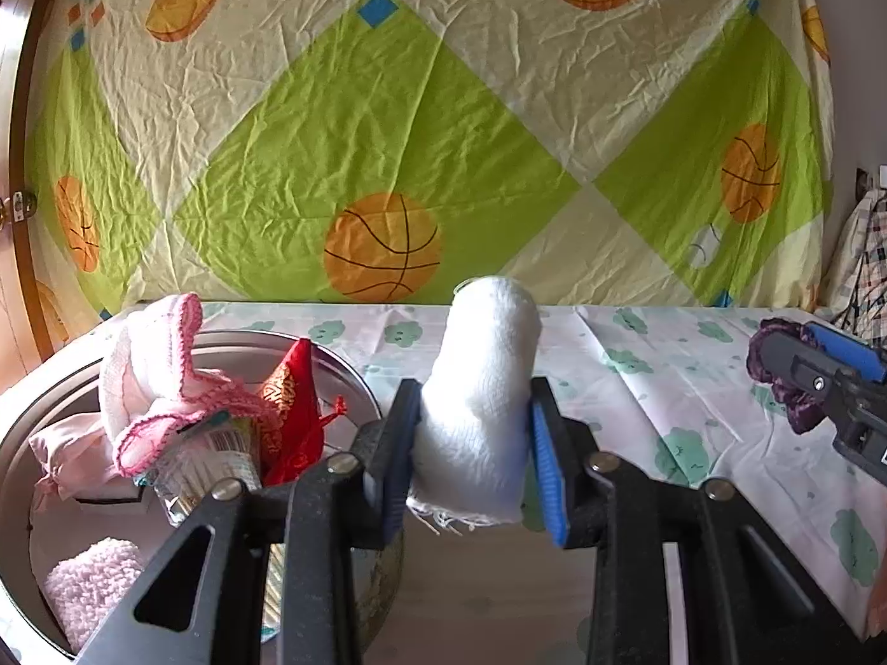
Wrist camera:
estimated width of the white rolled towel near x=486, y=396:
0.031 meters
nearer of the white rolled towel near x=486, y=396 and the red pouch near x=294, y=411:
The white rolled towel
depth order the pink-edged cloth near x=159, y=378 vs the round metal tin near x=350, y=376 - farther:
The round metal tin
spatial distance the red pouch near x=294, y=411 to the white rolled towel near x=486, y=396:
0.147 meters
